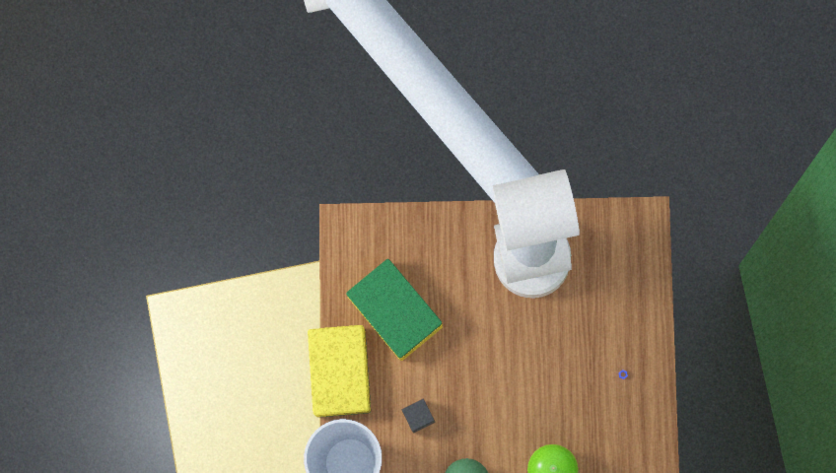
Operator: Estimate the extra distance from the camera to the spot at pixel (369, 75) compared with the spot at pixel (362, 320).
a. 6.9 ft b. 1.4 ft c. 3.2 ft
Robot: c
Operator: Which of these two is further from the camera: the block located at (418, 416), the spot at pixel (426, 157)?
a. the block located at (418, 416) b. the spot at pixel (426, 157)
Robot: b
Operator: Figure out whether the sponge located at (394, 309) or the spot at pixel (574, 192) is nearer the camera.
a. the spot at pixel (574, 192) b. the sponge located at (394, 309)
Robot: b
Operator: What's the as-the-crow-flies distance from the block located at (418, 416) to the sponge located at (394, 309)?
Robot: 0.4 ft
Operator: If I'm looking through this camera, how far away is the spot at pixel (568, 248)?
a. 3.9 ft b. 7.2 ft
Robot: b
